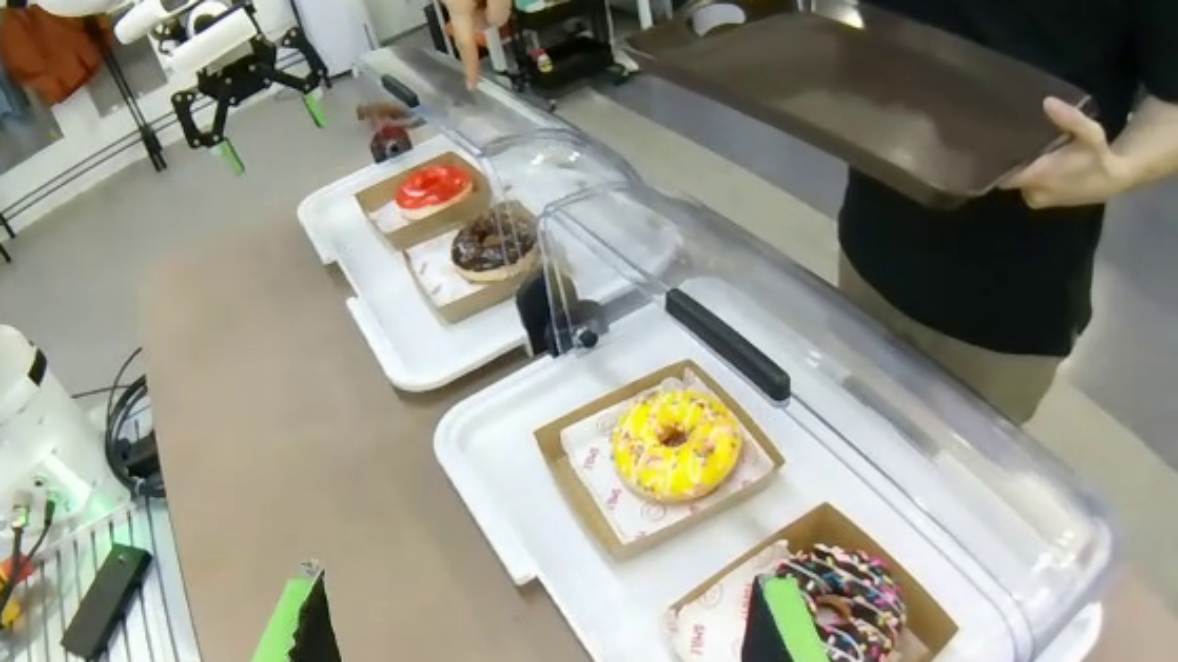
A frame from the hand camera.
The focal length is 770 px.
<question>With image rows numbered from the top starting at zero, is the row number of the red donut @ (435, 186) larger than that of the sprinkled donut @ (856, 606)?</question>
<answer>no</answer>
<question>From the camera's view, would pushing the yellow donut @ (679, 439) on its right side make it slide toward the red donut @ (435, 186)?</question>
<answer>yes</answer>
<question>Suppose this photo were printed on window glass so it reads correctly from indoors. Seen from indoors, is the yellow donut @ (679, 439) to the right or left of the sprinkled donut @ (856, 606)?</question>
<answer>left</answer>
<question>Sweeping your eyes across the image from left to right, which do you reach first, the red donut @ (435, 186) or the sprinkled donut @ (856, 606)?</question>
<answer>the red donut</answer>
